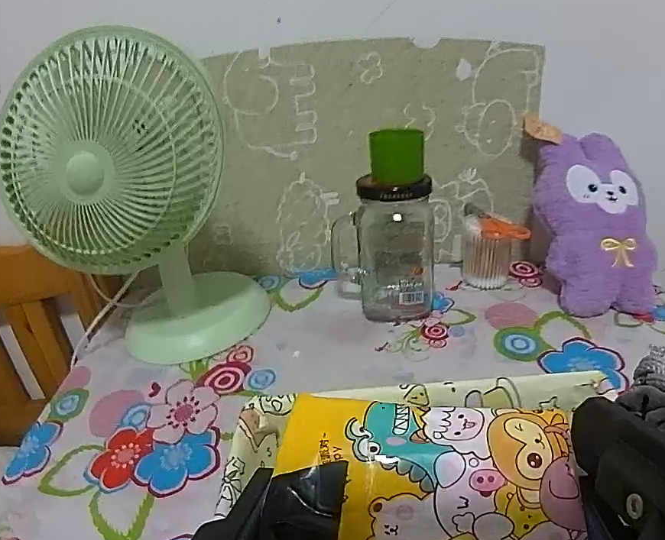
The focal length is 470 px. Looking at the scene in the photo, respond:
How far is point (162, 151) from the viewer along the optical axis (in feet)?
1.103

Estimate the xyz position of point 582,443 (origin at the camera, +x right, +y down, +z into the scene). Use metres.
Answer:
(0.056, 0.038, 0.090)

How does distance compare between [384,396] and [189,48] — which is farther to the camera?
[189,48]

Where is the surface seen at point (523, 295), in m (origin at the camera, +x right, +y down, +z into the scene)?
(0.214, 0.025, 0.498)

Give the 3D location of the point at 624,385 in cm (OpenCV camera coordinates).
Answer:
(24.9, 9.3, 33.8)

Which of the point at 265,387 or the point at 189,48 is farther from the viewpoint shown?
the point at 189,48

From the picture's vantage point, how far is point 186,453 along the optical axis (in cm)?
33.8

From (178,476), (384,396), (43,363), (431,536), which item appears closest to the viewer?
(431,536)

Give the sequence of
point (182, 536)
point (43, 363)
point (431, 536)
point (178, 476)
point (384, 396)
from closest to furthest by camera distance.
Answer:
1. point (431, 536)
2. point (384, 396)
3. point (182, 536)
4. point (178, 476)
5. point (43, 363)

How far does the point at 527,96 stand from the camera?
0.503m

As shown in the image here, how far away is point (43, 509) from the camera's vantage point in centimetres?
29.0

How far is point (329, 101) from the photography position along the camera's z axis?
528 mm

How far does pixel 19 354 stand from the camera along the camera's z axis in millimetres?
677

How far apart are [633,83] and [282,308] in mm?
515

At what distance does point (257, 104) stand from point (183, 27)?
0.139 m

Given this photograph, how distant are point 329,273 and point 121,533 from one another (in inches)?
15.64

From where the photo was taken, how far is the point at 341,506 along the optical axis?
0.296 feet

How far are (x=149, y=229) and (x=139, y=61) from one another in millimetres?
136

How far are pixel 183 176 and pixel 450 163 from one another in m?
0.324

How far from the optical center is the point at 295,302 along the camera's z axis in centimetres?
53.6

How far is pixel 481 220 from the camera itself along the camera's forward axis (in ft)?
1.666

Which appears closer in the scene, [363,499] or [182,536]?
[363,499]

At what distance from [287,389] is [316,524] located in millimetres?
315
